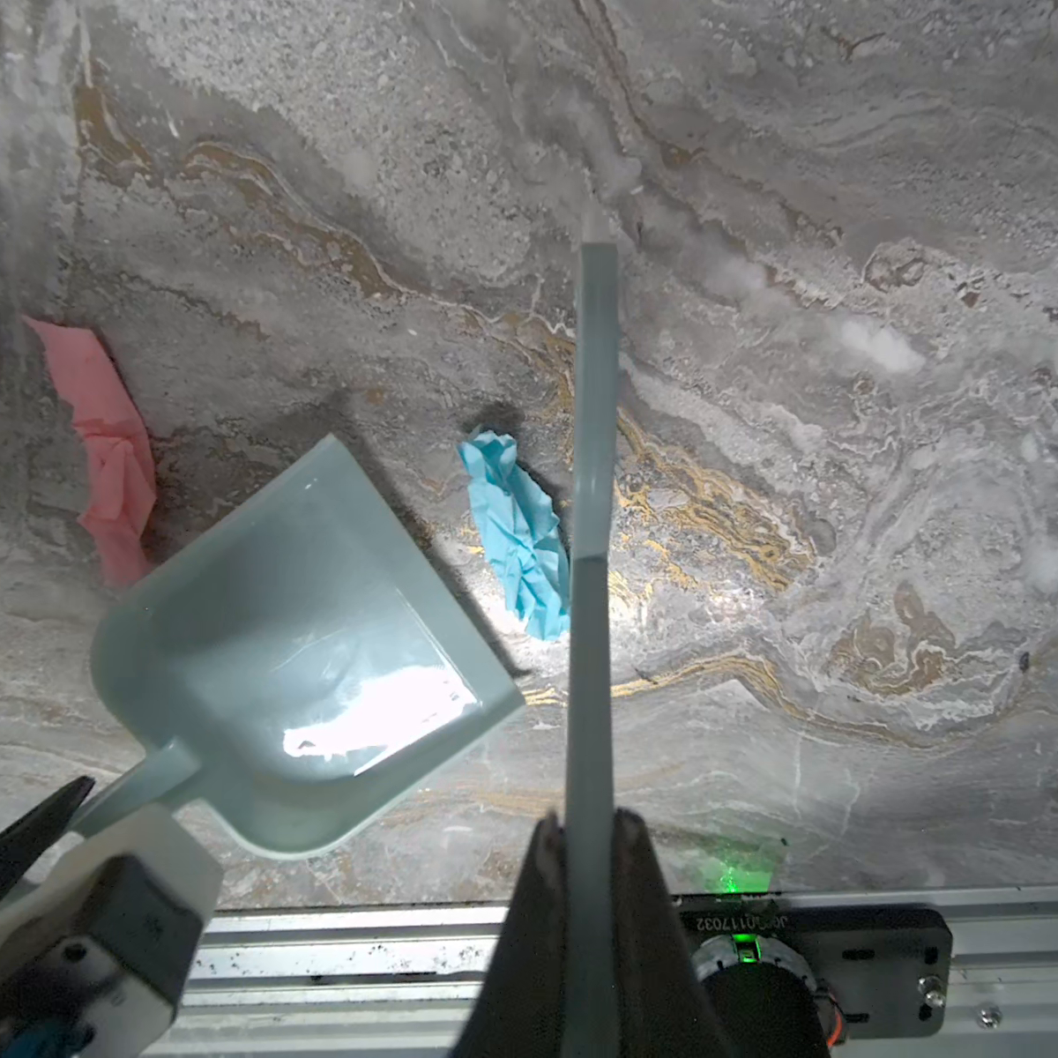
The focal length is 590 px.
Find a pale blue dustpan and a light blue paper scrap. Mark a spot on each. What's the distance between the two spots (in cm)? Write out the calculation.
Pale blue dustpan: at (301, 642), depth ≈ 25.3 cm
Light blue paper scrap: at (516, 532), depth ≈ 23.8 cm
Offset across the image ≈ 10.3 cm
Depth offset = 25.3 - 23.8 = 1.5 cm
Total distance = sqrt(offset across the image^2 + depth offset^2) = sqrt(10.3^2 + 1.5^2) = 10.4 cm
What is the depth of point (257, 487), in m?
0.244
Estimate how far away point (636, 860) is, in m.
0.080
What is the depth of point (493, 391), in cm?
23.0
